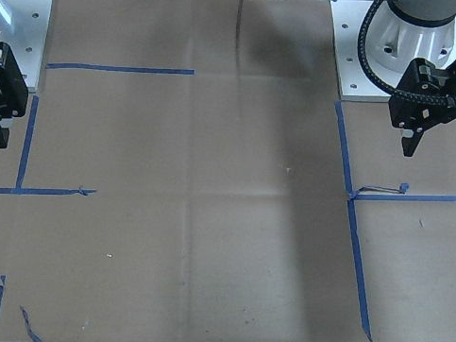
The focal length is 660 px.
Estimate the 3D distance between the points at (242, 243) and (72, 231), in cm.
24.2
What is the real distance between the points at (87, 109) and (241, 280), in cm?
38.5
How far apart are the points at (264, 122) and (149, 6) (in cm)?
32.6
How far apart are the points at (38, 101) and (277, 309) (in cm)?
51.0
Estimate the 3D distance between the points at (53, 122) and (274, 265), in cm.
42.1
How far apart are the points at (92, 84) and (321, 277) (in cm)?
49.0
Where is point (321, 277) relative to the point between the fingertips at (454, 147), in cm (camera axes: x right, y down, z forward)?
-9.1, 13.6, 28.6
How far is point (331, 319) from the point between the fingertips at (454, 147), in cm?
32.9
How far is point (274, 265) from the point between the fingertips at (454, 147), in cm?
35.1
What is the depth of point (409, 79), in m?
0.553
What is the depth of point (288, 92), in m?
1.086
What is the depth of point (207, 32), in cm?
114.2
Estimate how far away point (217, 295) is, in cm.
89.4
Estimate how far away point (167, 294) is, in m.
0.887
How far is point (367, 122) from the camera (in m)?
1.048
